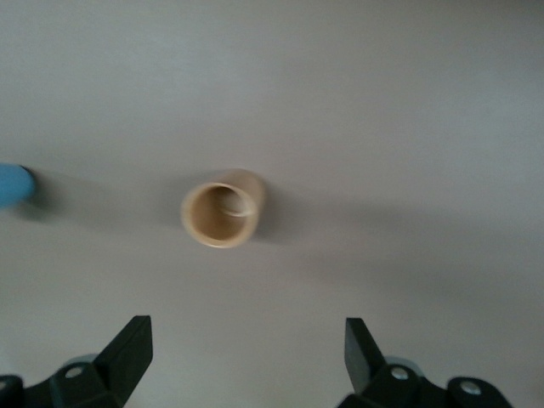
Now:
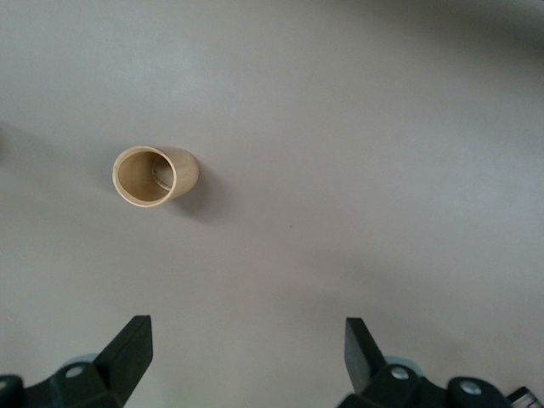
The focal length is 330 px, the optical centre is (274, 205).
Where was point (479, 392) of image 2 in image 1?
on the gripper
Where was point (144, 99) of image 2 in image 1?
[194, 123]
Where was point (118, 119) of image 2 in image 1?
[171, 150]
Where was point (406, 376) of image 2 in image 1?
on the gripper
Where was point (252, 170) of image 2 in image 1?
[324, 179]
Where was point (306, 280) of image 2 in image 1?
[399, 288]
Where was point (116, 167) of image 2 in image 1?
[185, 210]
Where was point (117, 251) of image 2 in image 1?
[194, 285]
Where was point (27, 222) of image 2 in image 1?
[101, 269]
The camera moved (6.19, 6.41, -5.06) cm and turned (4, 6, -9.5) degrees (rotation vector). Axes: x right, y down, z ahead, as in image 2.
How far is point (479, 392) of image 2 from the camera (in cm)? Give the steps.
In image 1: it moves with the camera, so can't triangulate
Depth by eye ≈ 9.3 cm
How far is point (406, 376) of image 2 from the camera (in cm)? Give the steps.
In image 1: it moves with the camera, so can't triangulate
Depth by eye ≈ 10.2 cm
